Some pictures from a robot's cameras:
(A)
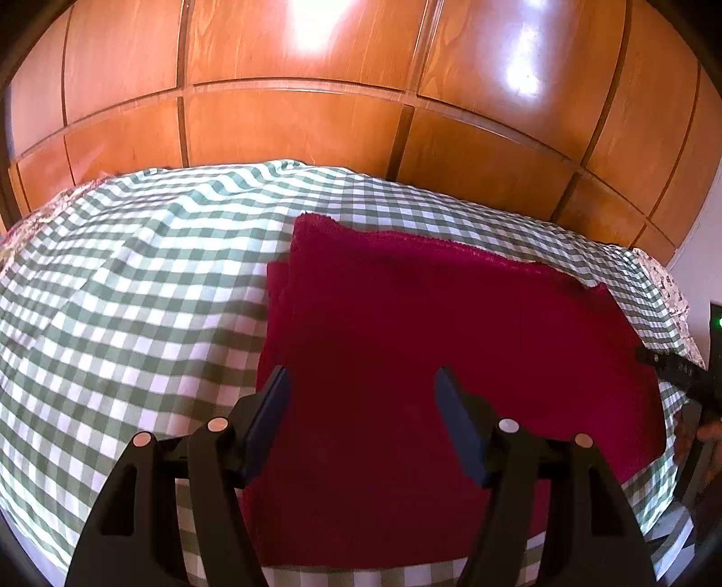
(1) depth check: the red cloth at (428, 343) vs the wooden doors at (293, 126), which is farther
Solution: the wooden doors
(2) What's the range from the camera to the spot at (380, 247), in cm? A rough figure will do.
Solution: 24 centimeters
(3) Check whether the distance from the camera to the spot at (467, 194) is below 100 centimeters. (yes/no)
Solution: yes
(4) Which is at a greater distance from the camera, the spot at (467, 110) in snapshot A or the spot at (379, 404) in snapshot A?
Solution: the spot at (467, 110) in snapshot A
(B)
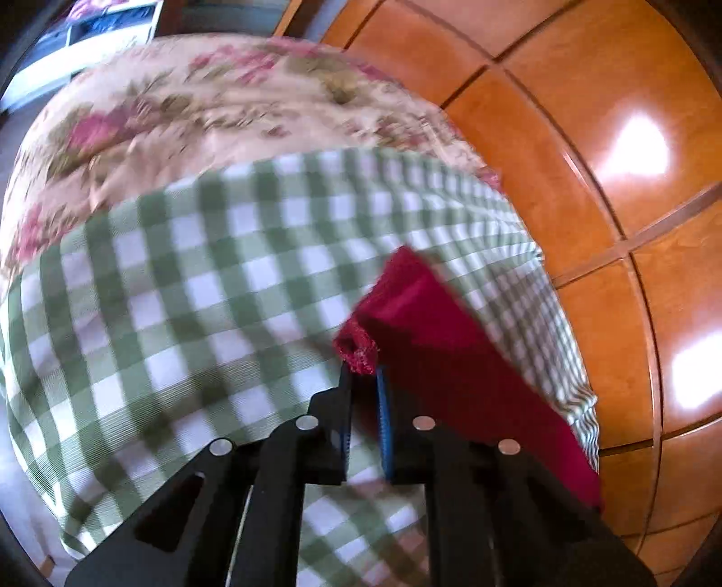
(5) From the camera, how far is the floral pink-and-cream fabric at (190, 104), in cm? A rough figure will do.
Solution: 12 centimeters
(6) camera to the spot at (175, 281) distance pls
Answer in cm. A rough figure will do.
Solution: 10 centimeters
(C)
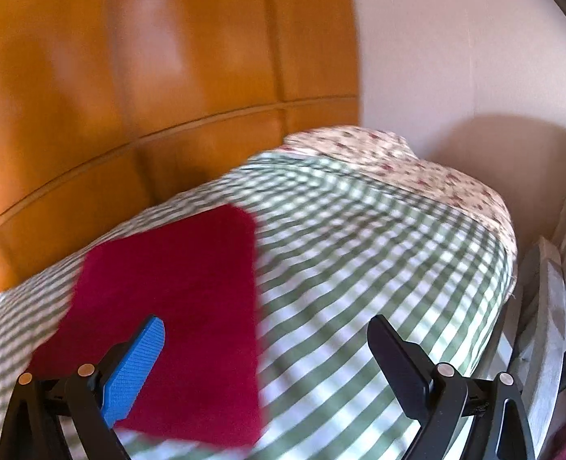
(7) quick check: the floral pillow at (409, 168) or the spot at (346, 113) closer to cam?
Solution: the floral pillow at (409, 168)
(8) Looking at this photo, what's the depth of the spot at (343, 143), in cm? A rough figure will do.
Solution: 62 centimeters
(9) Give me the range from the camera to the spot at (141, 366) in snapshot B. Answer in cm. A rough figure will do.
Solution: 8 centimeters
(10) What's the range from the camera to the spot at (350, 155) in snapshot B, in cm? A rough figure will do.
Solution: 16 centimeters
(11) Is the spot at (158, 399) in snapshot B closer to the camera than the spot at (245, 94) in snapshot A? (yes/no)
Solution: yes
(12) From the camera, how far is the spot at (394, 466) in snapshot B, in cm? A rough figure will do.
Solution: 6 centimeters
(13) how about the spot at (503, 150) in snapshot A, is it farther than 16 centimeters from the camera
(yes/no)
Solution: yes
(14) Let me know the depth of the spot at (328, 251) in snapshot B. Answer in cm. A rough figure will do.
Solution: 14 centimeters
